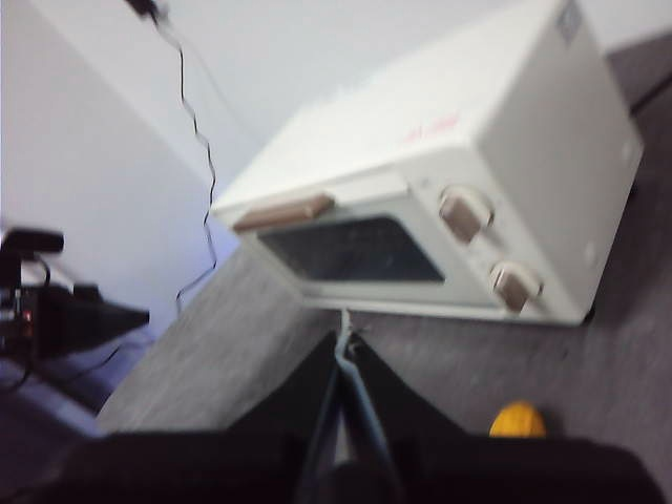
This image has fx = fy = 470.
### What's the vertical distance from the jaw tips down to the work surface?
around 24.0 centimetres

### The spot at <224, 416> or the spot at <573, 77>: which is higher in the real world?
the spot at <573, 77>

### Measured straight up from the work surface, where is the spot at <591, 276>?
around 4.5 centimetres

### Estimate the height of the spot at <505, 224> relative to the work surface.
around 13.4 centimetres

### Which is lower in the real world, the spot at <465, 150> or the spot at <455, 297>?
the spot at <455, 297>

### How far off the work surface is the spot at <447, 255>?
around 10.9 centimetres

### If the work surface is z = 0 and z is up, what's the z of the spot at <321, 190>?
around 19.5 centimetres

